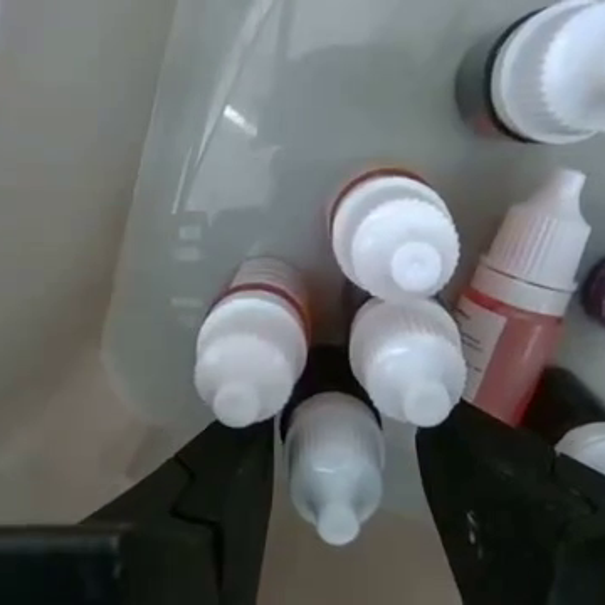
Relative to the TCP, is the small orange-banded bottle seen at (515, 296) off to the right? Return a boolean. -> true
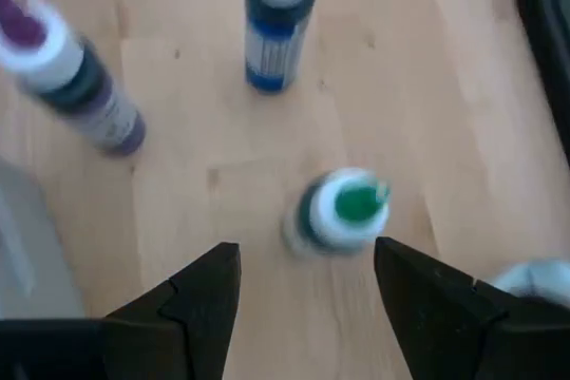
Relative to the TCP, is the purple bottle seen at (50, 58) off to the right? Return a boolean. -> false
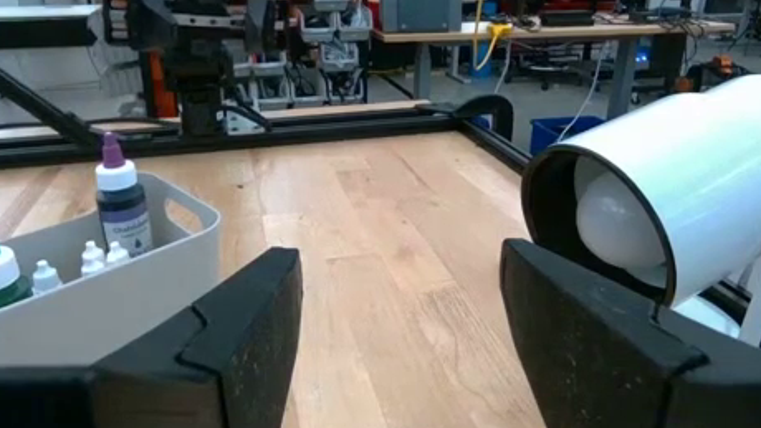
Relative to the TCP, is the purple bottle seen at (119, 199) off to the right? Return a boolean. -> false
